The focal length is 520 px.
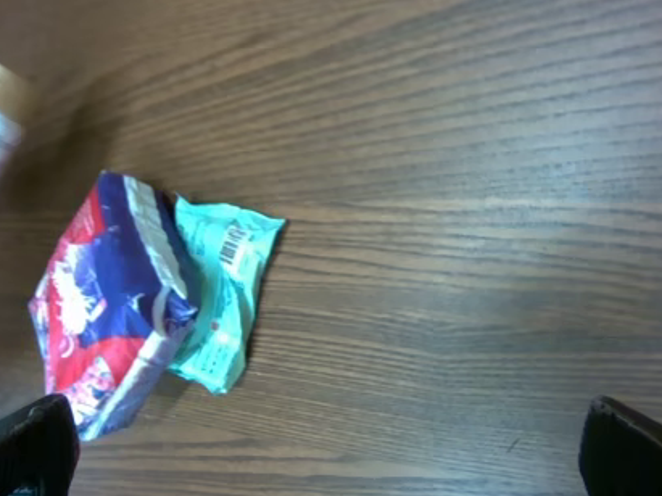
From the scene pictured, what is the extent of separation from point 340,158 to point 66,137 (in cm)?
25.0

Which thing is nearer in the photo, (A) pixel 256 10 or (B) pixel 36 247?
(A) pixel 256 10

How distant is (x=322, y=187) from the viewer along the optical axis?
342 mm

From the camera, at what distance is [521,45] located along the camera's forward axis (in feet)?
0.953

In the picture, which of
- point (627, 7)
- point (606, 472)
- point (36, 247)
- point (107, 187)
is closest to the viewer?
point (606, 472)

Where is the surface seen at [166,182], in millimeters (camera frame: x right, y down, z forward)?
(-124, -49, 392)

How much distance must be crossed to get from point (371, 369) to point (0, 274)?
0.358 m

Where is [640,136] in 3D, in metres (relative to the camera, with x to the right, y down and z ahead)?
(0.161, -0.058, 0.270)

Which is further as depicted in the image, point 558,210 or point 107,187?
point 107,187

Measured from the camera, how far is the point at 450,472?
317 mm

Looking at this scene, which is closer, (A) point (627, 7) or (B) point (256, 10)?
(A) point (627, 7)

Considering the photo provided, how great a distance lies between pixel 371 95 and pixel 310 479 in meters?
0.256

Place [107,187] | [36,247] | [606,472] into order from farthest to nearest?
[36,247] > [107,187] > [606,472]

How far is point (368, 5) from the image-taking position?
1.066 feet

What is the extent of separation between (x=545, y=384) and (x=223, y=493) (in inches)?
9.47

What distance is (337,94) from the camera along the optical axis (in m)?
0.335

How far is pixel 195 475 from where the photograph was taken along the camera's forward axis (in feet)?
1.287

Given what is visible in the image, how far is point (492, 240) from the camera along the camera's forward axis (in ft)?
0.990

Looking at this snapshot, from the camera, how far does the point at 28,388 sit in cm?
46.2

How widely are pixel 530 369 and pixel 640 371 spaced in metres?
0.054

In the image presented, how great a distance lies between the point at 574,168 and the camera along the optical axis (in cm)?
28.3

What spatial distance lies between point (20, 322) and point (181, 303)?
0.787 feet

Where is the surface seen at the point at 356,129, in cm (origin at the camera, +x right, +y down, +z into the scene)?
(1.6, -7.6, 33.1)
